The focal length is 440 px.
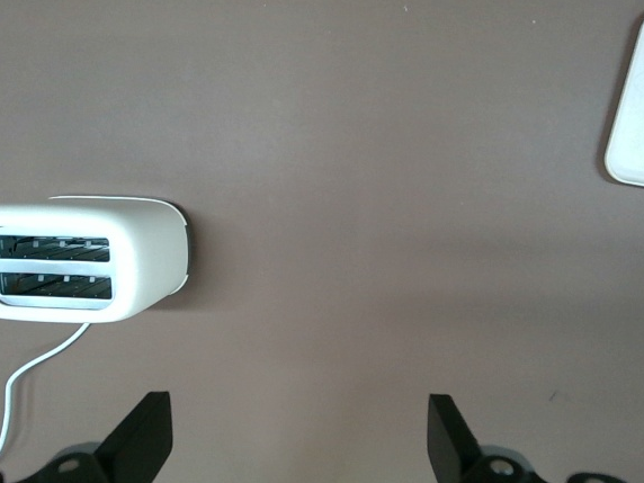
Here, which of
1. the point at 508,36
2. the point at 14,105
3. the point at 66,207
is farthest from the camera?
the point at 14,105

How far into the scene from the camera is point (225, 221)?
0.614 metres

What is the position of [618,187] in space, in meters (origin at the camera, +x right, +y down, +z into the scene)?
(0.398, -0.072, 0.578)

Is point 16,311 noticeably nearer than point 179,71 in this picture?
Yes

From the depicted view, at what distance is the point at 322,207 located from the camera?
1.981 feet

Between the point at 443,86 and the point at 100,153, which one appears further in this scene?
the point at 100,153

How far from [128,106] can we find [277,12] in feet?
0.772

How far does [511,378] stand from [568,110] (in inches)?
14.86

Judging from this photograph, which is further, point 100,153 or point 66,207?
point 100,153

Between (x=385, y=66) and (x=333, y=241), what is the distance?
24.0 cm

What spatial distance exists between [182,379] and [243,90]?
1.402 ft

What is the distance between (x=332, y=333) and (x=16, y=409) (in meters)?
0.512

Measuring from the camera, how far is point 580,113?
22.37 inches

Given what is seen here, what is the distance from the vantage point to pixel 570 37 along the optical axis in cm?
55.7

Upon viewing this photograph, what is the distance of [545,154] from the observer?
578 mm

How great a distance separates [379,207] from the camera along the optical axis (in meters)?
0.600

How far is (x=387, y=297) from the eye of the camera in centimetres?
61.6

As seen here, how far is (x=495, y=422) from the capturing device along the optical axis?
633mm

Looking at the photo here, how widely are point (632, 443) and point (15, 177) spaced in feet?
3.200

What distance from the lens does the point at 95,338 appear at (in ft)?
2.130

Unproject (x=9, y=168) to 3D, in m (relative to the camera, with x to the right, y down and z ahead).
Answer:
(-0.442, -0.103, 0.620)

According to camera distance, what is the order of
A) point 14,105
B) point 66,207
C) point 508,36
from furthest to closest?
point 14,105
point 508,36
point 66,207

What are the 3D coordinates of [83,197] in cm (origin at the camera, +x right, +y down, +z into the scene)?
(-33.3, -6.1, 61.3)
